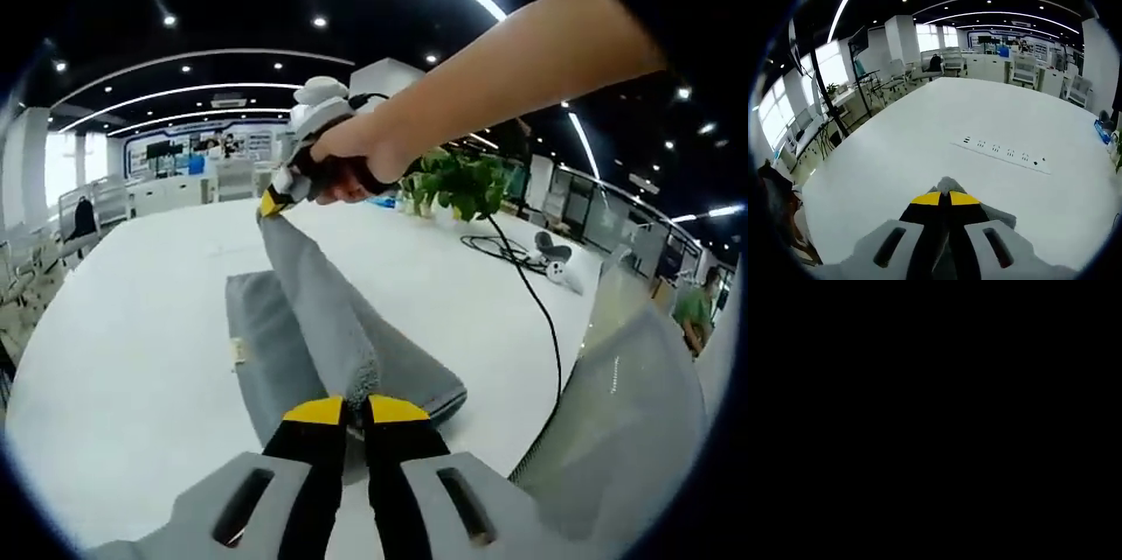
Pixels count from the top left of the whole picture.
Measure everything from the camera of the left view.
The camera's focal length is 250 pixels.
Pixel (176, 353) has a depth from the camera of 8.6 in.
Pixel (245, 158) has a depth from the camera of 93.5 in.
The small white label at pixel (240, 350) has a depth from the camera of 9.7 in.
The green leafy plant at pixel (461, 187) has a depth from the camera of 28.7 in.
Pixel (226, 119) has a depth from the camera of 179.7 in.
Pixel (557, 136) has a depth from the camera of 138.5 in.
